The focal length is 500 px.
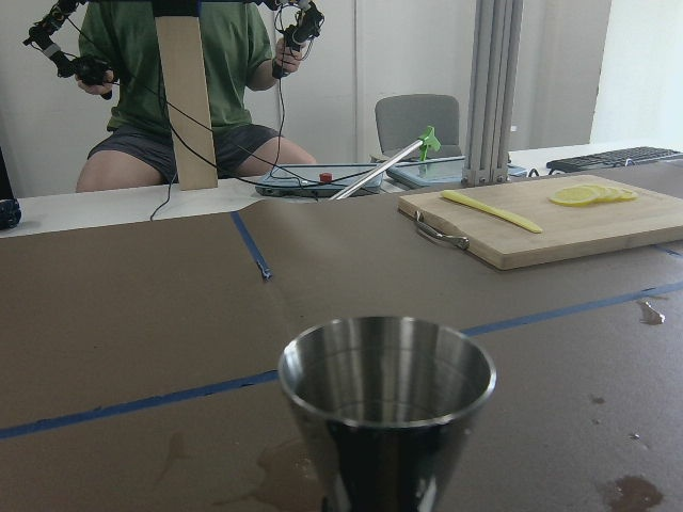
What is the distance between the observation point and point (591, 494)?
23.2 cm

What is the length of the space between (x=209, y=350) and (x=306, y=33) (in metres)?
1.124

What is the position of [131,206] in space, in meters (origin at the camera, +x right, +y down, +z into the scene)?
(-0.470, -0.117, 1.111)

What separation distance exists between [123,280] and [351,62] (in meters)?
2.384

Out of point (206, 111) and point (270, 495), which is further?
point (206, 111)

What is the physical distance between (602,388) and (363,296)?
0.644ft

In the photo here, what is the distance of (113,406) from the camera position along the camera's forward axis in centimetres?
30.0

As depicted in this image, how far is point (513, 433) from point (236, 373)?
6.89 inches

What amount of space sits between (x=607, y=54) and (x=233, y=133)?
186.0 cm

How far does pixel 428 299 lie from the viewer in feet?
1.387

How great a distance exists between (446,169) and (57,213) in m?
0.907

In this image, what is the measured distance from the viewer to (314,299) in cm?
42.8

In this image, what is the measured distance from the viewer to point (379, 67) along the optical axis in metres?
2.661

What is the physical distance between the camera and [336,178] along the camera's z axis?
1.177m

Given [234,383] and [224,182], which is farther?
[224,182]

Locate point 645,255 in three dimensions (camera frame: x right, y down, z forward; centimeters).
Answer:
(30.7, -0.3, 50.2)

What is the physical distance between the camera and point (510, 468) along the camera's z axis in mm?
248

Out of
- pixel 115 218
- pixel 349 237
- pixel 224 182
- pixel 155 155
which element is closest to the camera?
pixel 349 237

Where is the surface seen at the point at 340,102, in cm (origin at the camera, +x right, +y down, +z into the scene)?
(-0.6, -83.5, 265.6)

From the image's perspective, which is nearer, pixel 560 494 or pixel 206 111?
pixel 560 494

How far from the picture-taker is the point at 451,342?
215 mm

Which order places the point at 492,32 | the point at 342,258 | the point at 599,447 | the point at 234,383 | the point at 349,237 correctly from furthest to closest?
the point at 492,32
the point at 349,237
the point at 342,258
the point at 234,383
the point at 599,447

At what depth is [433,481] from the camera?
0.175m
